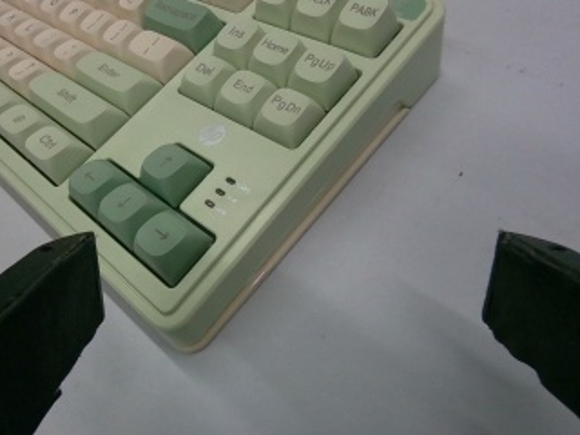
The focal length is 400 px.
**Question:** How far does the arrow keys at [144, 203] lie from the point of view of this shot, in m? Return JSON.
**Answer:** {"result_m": 0.117}

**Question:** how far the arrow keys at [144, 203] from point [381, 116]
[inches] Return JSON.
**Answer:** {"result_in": 3.5}

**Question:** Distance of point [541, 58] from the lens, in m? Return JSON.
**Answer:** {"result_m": 0.170}

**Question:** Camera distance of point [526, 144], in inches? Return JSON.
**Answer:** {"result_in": 5.8}

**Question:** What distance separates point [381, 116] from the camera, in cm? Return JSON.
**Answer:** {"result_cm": 14.6}

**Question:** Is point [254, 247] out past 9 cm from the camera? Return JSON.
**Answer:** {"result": true}

